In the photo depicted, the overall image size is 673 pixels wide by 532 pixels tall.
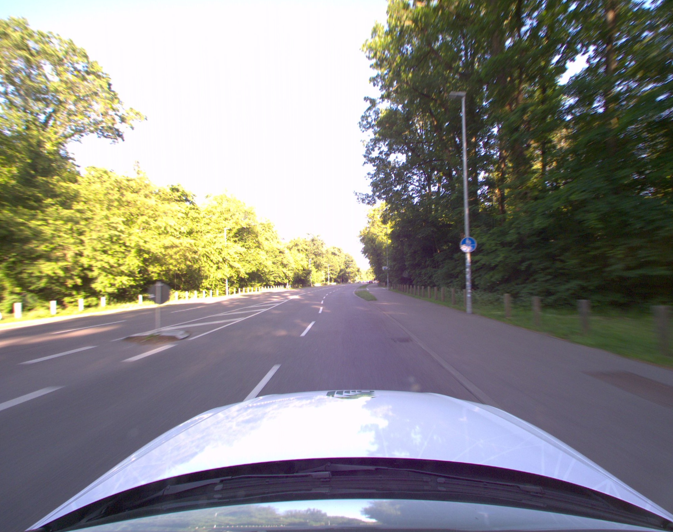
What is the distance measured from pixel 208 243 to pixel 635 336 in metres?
36.9

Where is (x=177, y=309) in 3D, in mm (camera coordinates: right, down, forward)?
(-9033, 2482, 17039)

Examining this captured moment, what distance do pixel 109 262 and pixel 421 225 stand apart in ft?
80.1

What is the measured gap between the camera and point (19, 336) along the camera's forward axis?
8953 mm

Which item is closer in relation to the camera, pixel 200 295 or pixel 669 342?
pixel 669 342

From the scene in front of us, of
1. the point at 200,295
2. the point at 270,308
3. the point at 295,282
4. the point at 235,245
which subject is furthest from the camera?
the point at 295,282

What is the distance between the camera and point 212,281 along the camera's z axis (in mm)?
34699

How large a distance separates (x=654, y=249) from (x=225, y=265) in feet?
119

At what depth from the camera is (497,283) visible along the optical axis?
49.6ft

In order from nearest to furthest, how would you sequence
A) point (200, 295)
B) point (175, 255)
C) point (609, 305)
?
point (609, 305)
point (175, 255)
point (200, 295)

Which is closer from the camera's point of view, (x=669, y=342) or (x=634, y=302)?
(x=669, y=342)

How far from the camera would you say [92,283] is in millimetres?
20343

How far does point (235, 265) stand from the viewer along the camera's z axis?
37290mm

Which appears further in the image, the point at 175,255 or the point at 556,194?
the point at 175,255

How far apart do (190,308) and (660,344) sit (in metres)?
18.6

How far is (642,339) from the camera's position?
17.3 ft

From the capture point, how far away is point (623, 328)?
6845 millimetres

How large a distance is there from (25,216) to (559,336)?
2630cm

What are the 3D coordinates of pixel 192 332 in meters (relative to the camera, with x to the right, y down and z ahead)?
(-4.39, 2.02, 9.10)

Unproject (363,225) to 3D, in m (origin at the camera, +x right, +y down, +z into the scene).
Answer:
(6.83, -9.79, 72.94)

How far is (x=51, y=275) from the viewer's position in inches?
693

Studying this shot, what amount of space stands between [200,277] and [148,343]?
28.5 meters

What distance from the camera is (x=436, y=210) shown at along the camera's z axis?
1759 centimetres
